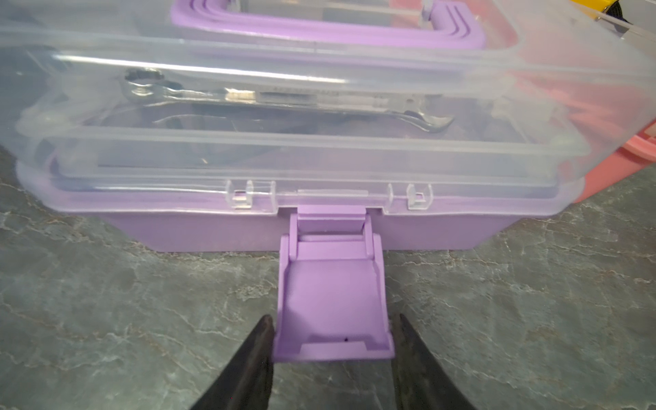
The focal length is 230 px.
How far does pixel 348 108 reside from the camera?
100 millimetres

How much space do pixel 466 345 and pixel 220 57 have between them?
0.642ft

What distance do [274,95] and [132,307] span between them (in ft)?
0.50

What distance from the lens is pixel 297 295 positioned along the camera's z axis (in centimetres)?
9.1

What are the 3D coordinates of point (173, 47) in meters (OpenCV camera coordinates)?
(-0.049, -0.045, 0.073)

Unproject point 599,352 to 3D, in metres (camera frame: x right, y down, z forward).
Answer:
(0.181, 0.095, 0.153)

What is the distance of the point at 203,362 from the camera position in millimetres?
133

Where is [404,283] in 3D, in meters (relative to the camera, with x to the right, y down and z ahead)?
(0.055, 0.055, 0.166)

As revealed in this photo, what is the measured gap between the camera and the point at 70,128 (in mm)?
75

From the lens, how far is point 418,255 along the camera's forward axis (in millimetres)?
179

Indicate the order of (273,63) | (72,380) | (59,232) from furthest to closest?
(59,232) → (72,380) → (273,63)

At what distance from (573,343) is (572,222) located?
0.10 meters

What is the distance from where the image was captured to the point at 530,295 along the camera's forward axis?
17.0cm

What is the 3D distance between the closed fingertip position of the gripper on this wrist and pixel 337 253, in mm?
30

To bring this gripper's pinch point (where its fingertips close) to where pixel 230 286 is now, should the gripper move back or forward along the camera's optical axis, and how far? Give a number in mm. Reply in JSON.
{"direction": "forward", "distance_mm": 60}

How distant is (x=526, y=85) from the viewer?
0.08 metres

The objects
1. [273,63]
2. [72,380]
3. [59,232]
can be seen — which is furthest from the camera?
[59,232]

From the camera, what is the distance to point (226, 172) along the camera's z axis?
0.09 metres

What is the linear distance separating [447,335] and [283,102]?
0.16m

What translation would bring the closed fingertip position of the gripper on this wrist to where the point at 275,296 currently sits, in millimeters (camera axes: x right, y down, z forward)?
(-36, 9, 59)

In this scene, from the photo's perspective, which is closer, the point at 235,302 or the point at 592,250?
the point at 235,302

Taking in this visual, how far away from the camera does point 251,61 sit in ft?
0.26

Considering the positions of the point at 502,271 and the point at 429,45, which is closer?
the point at 429,45

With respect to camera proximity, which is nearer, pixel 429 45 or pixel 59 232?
pixel 429 45

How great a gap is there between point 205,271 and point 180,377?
0.06 m

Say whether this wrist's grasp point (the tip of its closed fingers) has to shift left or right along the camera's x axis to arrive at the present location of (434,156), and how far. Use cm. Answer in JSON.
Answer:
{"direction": "right", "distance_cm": 4.2}
